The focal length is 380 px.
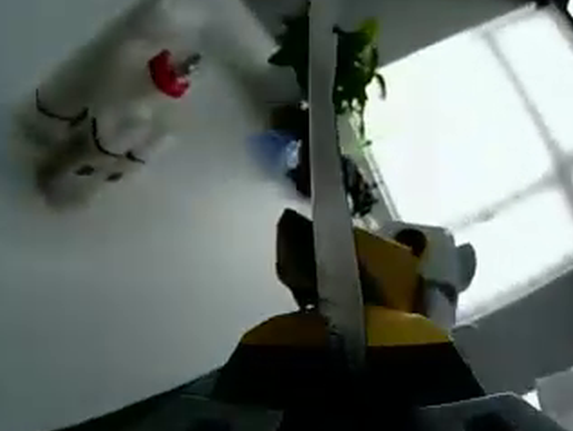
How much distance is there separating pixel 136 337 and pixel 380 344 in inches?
11.02

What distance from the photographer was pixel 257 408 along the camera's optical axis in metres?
0.070

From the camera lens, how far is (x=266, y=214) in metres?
0.737

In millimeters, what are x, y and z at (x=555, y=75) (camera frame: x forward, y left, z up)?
(2018, -1845, 896)

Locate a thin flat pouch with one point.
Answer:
(324, 153)

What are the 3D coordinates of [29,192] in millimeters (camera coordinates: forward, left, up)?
(253, 204, 7)

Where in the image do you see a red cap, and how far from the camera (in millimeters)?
(165, 73), 271 millimeters

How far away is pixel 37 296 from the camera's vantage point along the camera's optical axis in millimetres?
230

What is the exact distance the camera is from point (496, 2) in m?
2.118

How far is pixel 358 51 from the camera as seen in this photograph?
3.171ft

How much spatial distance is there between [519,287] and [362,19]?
6.909ft

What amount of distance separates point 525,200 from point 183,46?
7.878 ft

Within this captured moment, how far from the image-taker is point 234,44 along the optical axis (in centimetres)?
98.5

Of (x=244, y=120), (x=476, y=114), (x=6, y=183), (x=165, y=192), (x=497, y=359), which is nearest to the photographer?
(x=6, y=183)

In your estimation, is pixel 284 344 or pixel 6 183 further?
pixel 6 183

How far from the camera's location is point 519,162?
2.094 m

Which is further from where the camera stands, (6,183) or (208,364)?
(208,364)

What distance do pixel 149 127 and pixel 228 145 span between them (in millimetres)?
453

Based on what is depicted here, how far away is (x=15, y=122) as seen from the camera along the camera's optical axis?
9.92 inches
